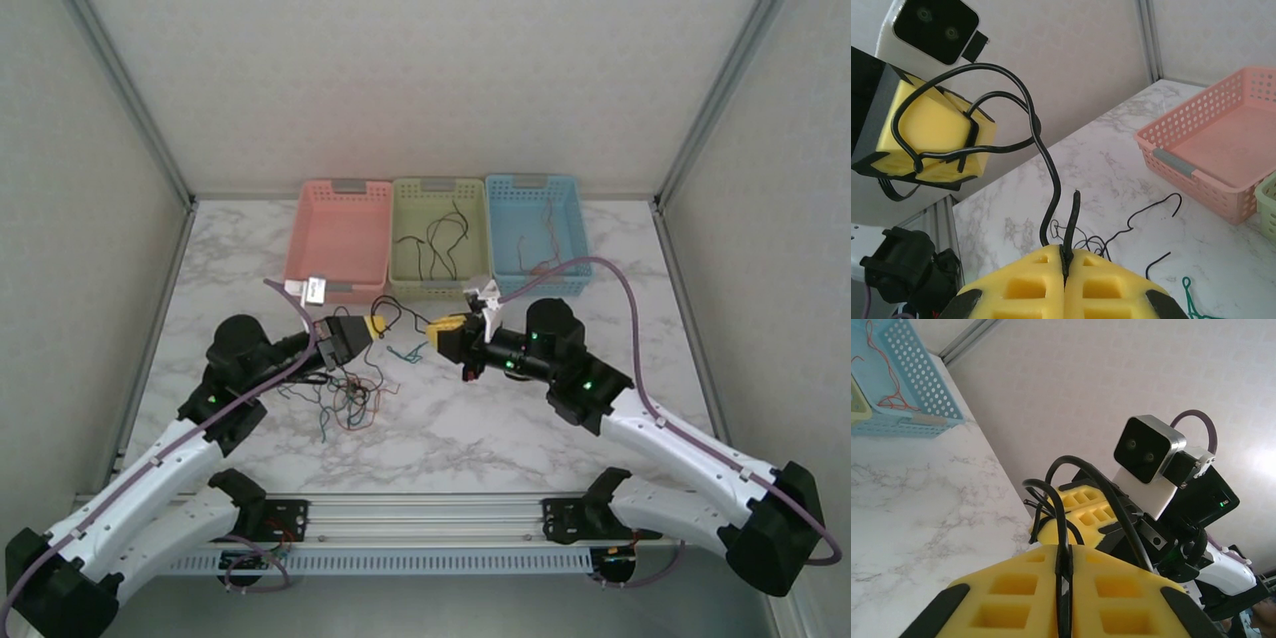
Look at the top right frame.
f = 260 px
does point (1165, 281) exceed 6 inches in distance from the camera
yes
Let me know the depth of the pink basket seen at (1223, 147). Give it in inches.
19.0
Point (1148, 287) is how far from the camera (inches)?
2.6
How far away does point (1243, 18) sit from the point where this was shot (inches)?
21.0
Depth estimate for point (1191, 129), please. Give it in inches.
20.7
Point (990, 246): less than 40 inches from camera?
yes
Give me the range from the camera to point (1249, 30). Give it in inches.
21.1
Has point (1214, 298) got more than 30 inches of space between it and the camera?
no
